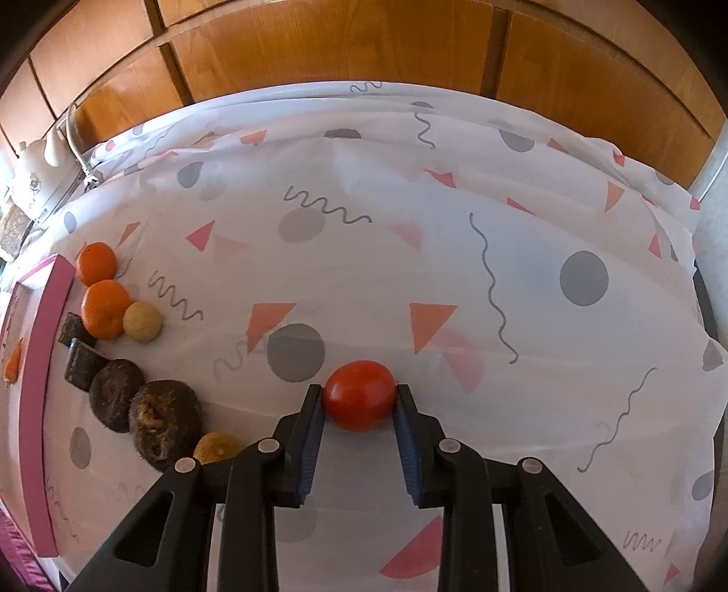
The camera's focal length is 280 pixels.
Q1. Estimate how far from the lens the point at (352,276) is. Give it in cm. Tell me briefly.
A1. The z-distance from the camera to the point at (352,276) is 15cm.

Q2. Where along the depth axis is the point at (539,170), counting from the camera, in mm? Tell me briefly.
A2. Seen from the camera, the point at (539,170) lies at a depth of 156mm.

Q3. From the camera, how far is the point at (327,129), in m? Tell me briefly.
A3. Seen from the camera, the point at (327,129) lies at a depth of 0.18m.

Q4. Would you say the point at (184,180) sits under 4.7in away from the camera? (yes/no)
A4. No.

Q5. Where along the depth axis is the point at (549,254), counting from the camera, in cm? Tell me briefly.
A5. Measured from the camera, the point at (549,254) is 12cm away.

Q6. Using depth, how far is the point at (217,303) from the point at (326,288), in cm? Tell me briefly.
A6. The distance separating the point at (217,303) and the point at (326,288) is roughly 7cm.

